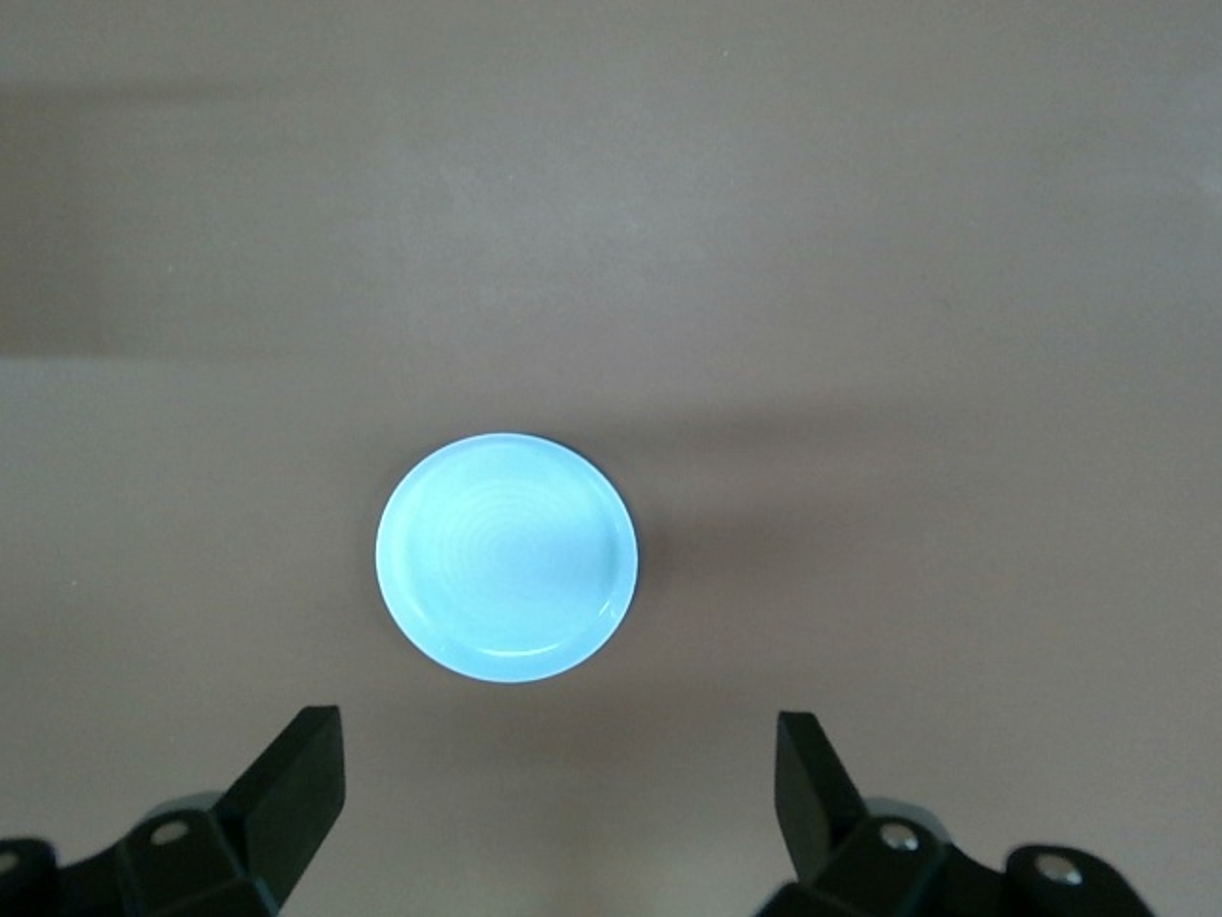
Is the breadth of the light blue plate at (506,539) smaller than 10in?
Yes.
How much distance separates the camera from the light blue plate at (506,539), in inches? A rough figure will do. Leave out the unit.
21
